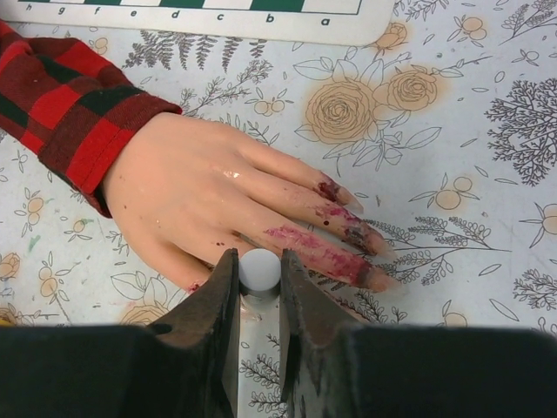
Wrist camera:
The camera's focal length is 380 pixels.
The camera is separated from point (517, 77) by 206 mm.
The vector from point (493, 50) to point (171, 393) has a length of 240 mm.
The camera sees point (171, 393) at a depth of 46 mm.
